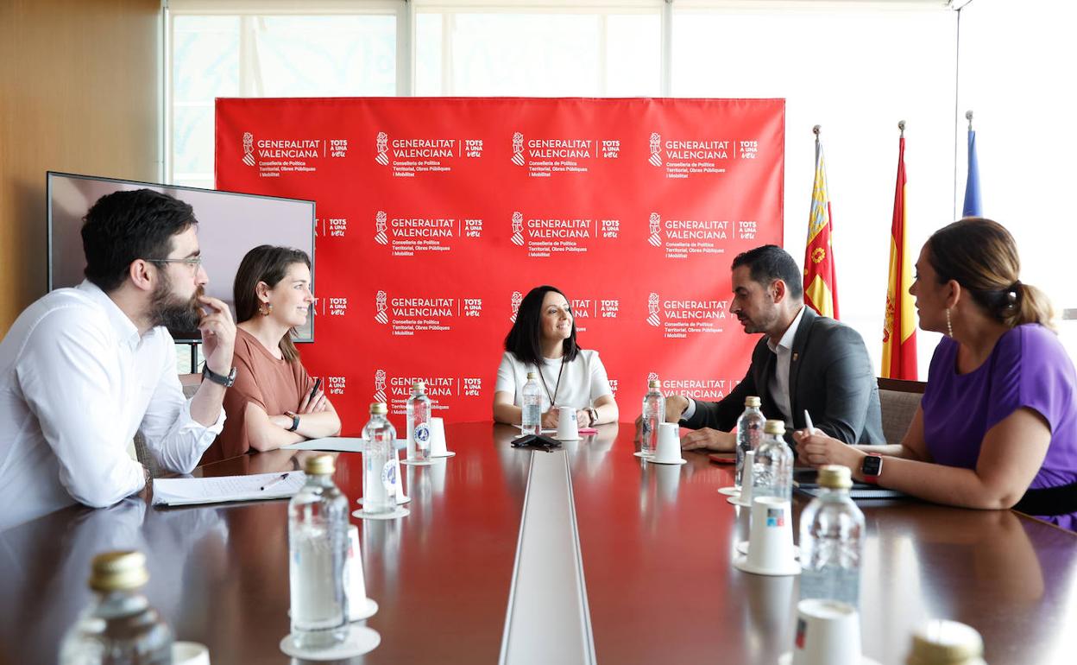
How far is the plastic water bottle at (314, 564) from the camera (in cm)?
93.8
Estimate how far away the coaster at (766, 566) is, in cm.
121.3
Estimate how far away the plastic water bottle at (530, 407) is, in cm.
297.3
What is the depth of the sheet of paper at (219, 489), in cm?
177.0
